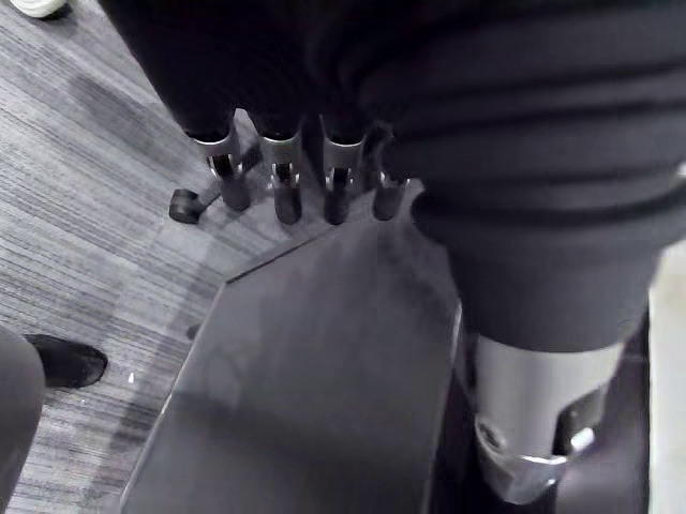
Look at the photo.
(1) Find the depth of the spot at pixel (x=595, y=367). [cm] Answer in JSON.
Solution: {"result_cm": 6.5}
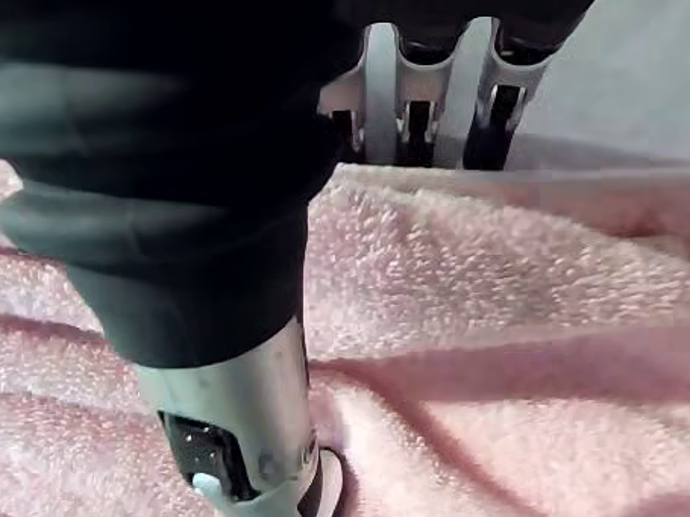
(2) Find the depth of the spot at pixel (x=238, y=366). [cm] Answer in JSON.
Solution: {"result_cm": 7.5}
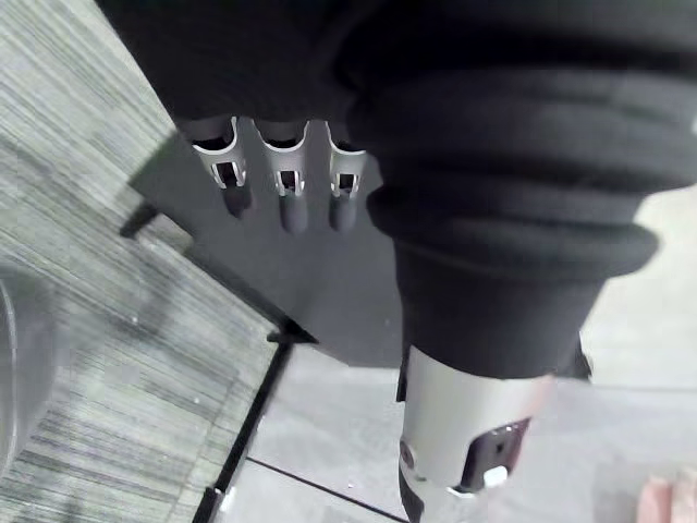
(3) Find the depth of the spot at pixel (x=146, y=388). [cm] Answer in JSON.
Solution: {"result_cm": 63.1}
